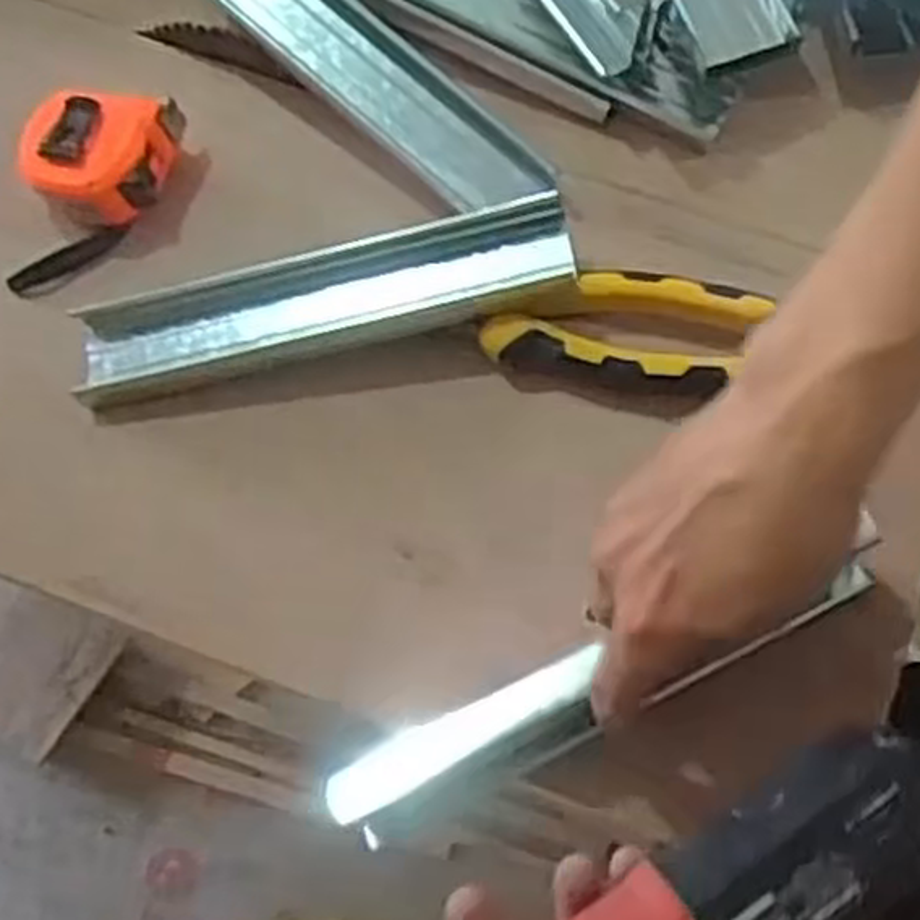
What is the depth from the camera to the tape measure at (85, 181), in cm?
59.7
